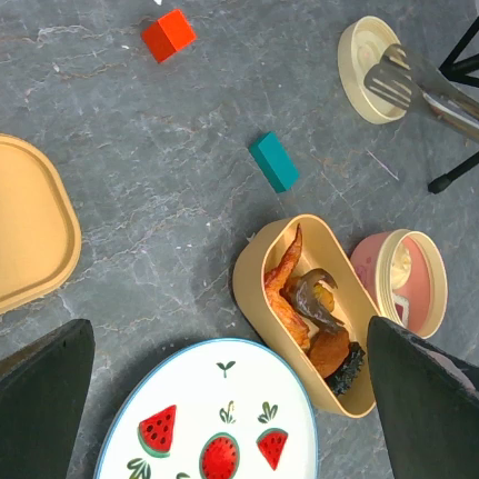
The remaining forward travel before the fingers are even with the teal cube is 26.6cm.
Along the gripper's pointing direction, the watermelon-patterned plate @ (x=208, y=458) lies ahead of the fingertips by 3.8cm.
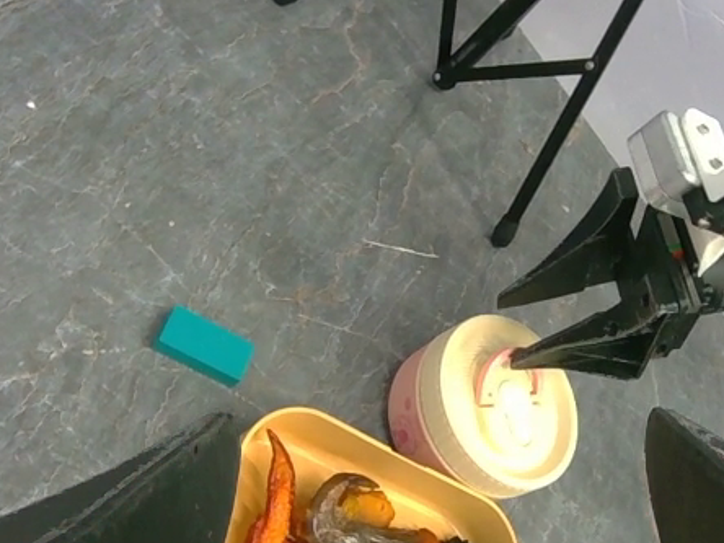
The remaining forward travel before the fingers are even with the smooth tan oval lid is 16.7cm.
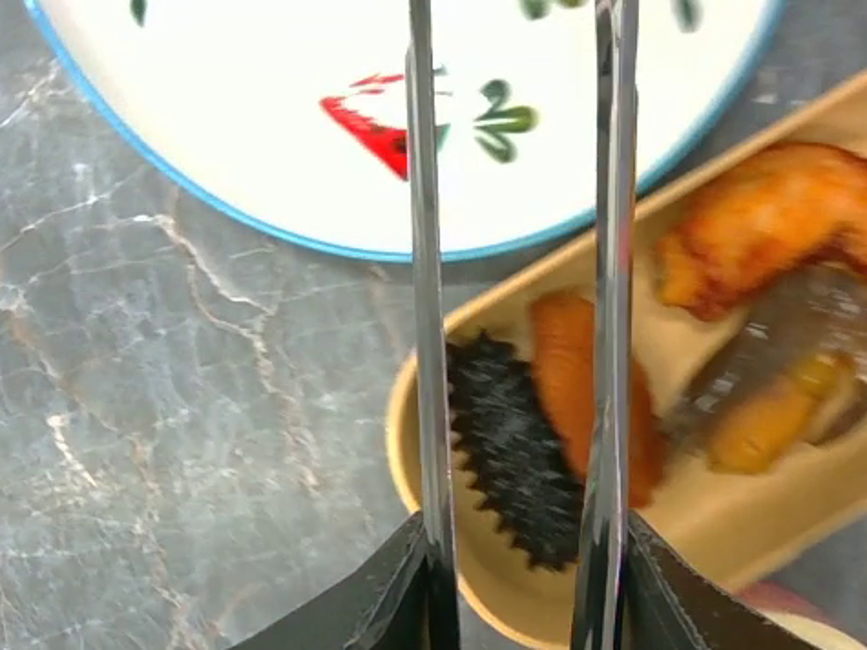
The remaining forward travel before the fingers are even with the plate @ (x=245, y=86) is 12.7cm.
